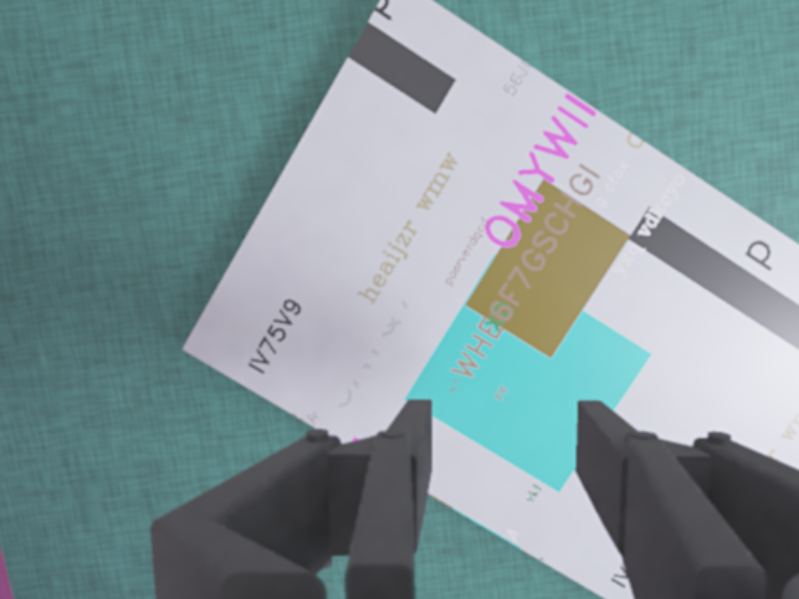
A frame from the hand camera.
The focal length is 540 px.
In the plane at right angles to the fingers, the tool must move to align with the book by 1.2 cm to the right and 3.8 cm up.
Measured in the wrist cam image, pixel column 365, row 46's vertical distance from the end effector's aim line is 12.8 cm up.
For the fingers to line up with pixel column 5, row 90, the hand should shift 19.9 cm to the left.
Along where the gripper points, the separation between its tips and the book is 7.0 cm.
